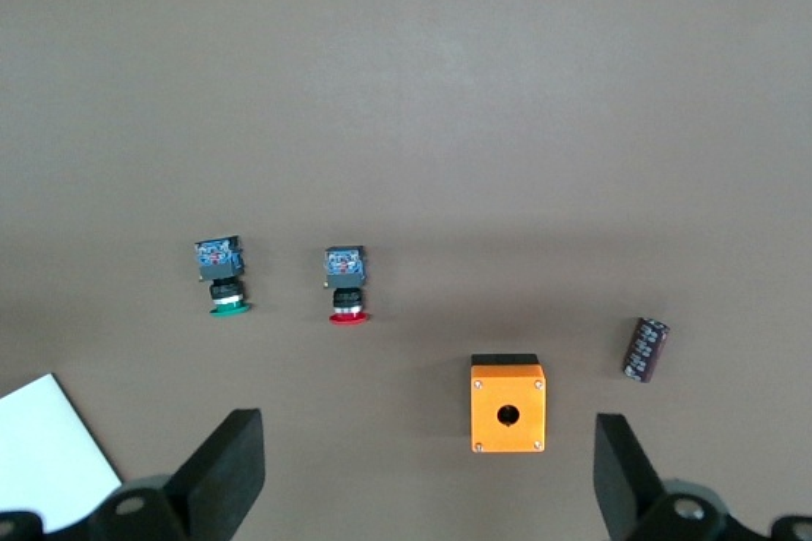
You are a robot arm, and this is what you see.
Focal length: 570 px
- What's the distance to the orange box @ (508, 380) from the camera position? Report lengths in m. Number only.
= 0.55
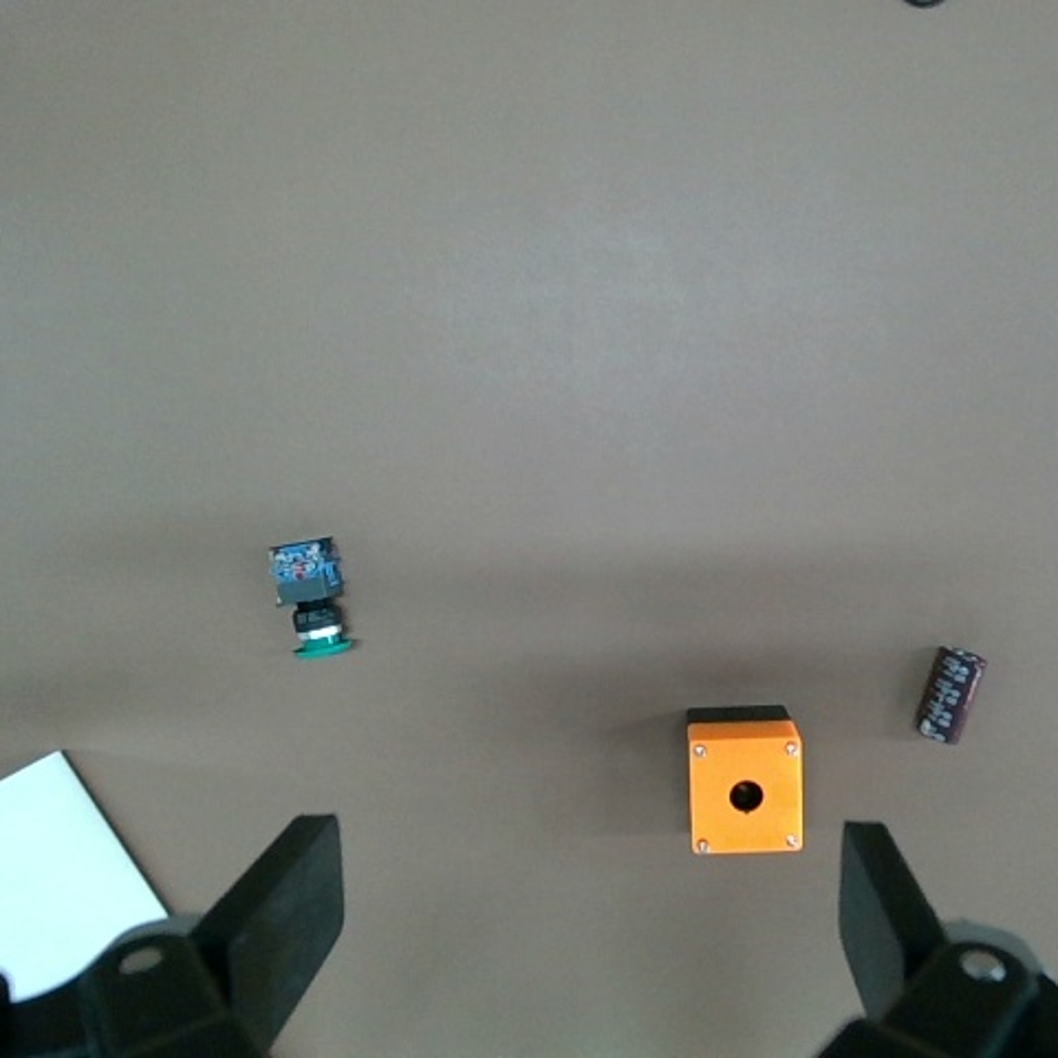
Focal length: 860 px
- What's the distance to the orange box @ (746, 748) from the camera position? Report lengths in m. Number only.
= 0.55
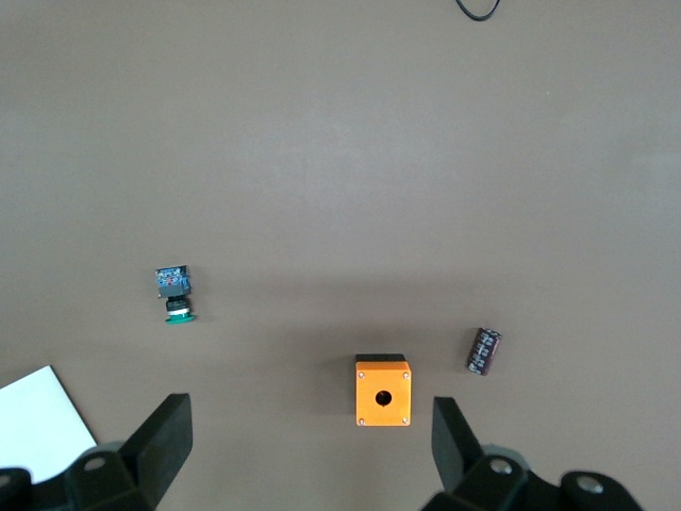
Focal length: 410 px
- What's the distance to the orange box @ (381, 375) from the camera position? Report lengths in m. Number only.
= 0.55
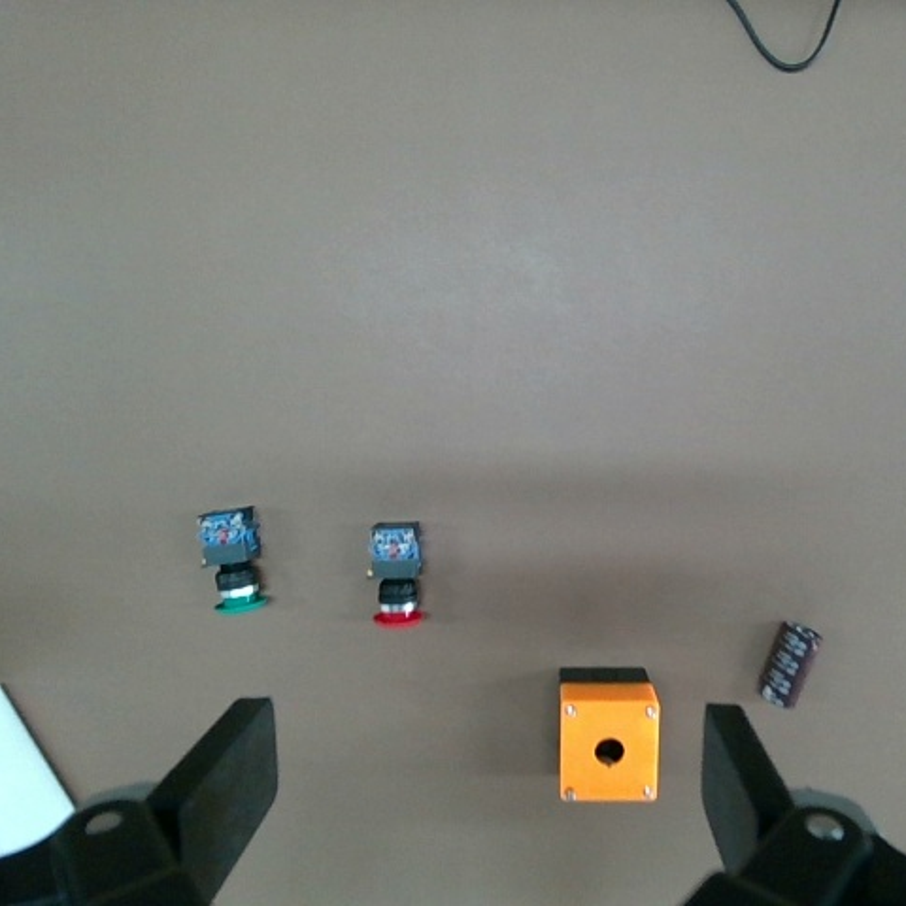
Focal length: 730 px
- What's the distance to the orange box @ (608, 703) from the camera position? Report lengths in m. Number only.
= 0.54
